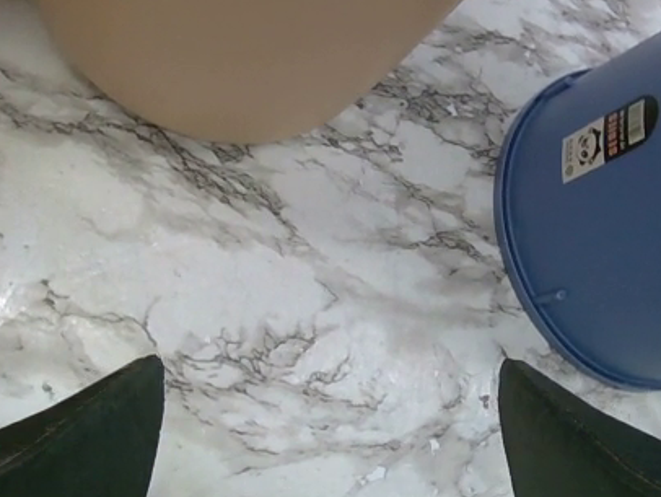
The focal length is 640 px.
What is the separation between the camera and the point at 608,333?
1.288ft

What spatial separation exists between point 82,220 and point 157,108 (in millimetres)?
72

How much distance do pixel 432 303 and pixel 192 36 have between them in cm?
22.4

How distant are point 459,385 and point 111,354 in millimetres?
209

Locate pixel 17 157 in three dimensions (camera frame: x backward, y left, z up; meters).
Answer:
(-0.340, 0.162, 0.047)

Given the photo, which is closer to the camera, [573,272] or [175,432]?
[175,432]

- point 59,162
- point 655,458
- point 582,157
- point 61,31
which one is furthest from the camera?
point 582,157

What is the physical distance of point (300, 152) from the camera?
39.6 centimetres

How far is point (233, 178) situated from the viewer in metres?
0.378

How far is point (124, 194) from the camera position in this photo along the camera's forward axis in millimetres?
354

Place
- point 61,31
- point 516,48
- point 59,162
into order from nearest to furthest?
1. point 61,31
2. point 59,162
3. point 516,48

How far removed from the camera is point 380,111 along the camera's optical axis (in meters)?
0.421

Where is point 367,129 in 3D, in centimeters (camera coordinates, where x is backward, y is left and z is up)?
(-41.5, -2.4, 7.6)

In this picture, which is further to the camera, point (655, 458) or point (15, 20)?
point (15, 20)

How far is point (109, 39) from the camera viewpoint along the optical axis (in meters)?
0.282

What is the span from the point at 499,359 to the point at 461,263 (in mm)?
68

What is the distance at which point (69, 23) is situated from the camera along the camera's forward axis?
0.299 m

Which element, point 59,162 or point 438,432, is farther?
point 438,432

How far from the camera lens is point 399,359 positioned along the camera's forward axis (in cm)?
38.8

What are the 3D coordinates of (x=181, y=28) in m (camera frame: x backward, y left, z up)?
(-0.250, 0.056, 0.083)

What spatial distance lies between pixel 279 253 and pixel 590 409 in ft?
0.924

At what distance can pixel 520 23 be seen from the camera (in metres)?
0.480

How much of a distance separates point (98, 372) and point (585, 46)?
42.2cm
